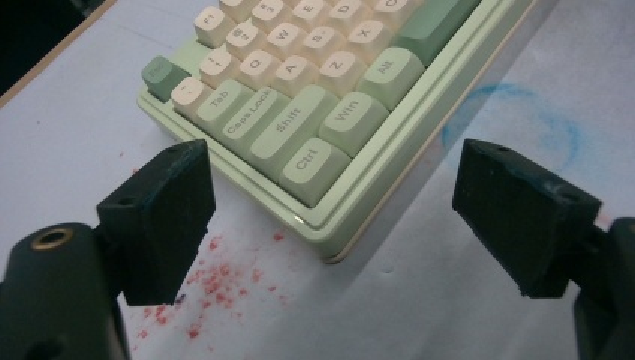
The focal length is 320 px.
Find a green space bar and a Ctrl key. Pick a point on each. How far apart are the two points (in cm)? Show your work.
Green space bar: pixel (435, 21), depth ≈ 12.3 cm
Ctrl key: pixel (312, 171), depth ≈ 11.0 cm
Difference across the image ≈ 7.4 cm
Depth difference = 12.3 - 11.0 = 1.3 cm
Distance = sqrt(difference across the image^2 + depth difference^2) = sqrt(7.4^2 + 1.3^2) = 7.5 cm
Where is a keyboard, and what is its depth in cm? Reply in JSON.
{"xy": [318, 86], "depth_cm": 12.6}
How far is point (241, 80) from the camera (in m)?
0.149
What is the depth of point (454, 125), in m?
0.132
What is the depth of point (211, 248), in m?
0.144
